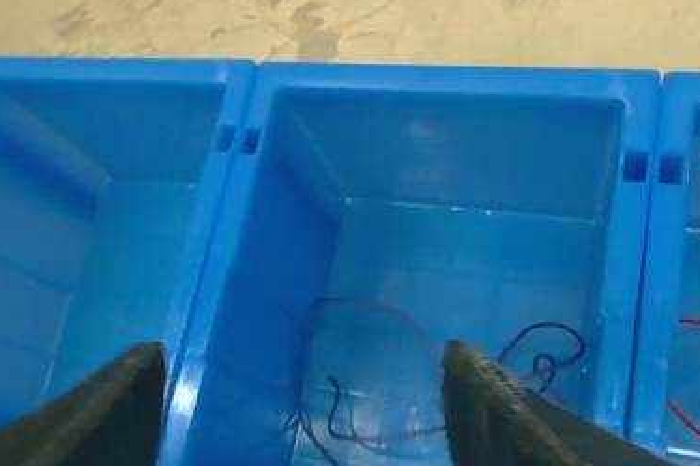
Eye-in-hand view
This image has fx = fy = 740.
Operator: Need the left-right offset of the blue bin at pixel (442, 87) wrt the fingertips. Measure in cm.
Robot: Roughly 5.1 centimeters to the right for the blue bin at pixel (442, 87).
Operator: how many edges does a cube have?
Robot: a cube has 12 edges.
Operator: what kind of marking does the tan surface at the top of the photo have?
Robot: darker brownish blotches
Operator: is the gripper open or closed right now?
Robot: it's open, with a wide gap between the two fingers.
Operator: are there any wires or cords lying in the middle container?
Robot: yes, there are a few thin, curly ones at the bottom of it.
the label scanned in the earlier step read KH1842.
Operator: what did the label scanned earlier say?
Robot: it said KH1842.
